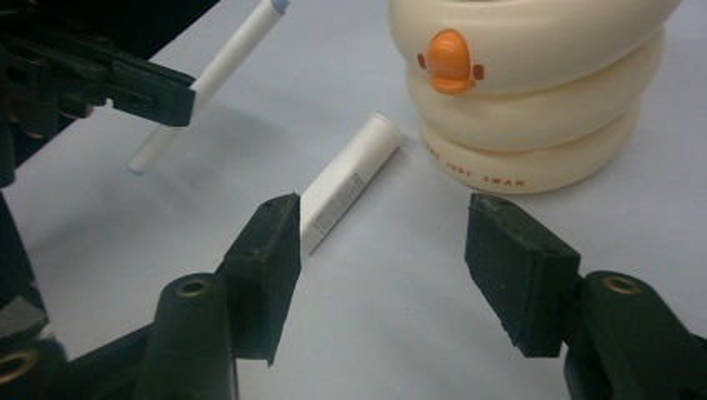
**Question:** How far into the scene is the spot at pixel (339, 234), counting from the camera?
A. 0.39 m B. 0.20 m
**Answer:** B.

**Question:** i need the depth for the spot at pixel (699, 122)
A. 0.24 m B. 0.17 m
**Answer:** B.

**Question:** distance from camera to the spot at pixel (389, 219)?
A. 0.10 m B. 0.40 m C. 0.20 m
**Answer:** C.

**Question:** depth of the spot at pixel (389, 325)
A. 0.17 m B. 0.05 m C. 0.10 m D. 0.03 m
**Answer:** A.

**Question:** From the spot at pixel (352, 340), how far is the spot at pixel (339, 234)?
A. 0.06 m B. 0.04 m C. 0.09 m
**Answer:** A.

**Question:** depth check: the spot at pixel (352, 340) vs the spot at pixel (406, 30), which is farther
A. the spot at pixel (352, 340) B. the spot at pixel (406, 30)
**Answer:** A.

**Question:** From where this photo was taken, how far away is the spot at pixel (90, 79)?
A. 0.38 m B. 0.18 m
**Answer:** B.

